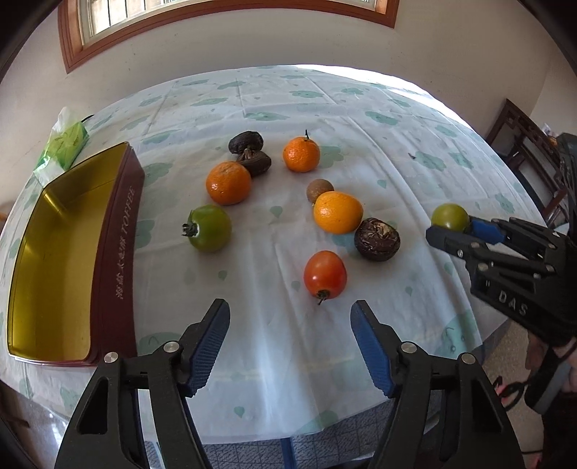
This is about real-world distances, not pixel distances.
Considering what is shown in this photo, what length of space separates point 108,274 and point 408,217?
27.2 cm

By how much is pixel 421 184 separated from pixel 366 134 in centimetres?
11.3

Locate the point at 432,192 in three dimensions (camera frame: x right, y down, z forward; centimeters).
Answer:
(17.9, -6.6, 23.2)

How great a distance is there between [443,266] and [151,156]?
1.231 ft

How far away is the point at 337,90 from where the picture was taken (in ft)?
1.27

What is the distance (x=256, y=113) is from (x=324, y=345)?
328 mm

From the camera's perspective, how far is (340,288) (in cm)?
14.4

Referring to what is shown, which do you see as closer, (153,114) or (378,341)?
(378,341)

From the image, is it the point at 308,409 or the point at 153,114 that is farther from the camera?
the point at 153,114

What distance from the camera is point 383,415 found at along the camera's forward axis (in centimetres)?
11.3

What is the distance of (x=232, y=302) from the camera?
0.15 metres

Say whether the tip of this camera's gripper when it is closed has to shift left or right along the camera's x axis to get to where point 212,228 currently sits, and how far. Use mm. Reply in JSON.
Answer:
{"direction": "left", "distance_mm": 57}

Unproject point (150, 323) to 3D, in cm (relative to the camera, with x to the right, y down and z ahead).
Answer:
(-10.8, 6.1, 14.0)

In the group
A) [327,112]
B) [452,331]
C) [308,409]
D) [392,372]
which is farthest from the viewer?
[327,112]

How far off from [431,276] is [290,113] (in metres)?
0.30

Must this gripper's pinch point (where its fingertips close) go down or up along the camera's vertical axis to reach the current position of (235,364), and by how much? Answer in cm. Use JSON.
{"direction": "down", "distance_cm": 4.7}

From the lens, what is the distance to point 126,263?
0.15 metres

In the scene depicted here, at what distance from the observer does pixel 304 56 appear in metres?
0.72

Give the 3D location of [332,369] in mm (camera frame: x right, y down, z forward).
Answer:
(29, 86, 132)

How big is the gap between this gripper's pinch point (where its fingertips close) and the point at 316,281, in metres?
0.02

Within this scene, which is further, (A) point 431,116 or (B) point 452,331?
(A) point 431,116

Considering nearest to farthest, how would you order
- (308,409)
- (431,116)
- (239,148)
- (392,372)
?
(392,372)
(308,409)
(239,148)
(431,116)

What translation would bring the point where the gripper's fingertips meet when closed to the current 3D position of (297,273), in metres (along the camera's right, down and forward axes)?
(0.006, -0.012, 0.038)

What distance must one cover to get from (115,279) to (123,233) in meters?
0.05

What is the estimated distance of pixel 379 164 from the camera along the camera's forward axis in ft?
0.81

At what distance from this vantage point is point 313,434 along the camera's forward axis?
10.7 centimetres

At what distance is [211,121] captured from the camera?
11.37 inches
